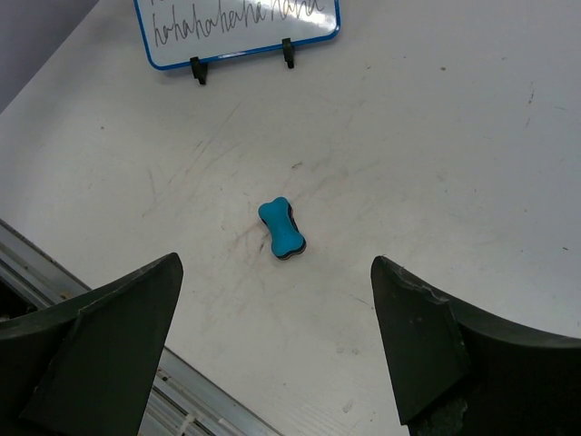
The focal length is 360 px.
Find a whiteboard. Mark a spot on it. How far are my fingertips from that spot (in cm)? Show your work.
Where the fingertips would meet: pixel (275, 263), depth: about 14.9 cm
Whiteboard: pixel (182, 31), depth: about 54.0 cm
Ahead = object depth - fingertip depth = 54.0 - 14.9 = 39.1 cm
Right of the fingertips: about -15.9 cm
Down from the fingertips: about -31.1 cm
Straight-line distance = sqrt(ahead^2 + right^2 + down^2) = sqrt(39.1^2 + (-15.9)^2 + (-31.1)^2) = 52.4 cm
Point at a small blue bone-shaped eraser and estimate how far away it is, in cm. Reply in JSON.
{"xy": [275, 213], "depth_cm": 42.5}
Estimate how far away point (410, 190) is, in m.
0.416
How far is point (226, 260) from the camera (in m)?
0.441
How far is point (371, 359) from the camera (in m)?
0.360
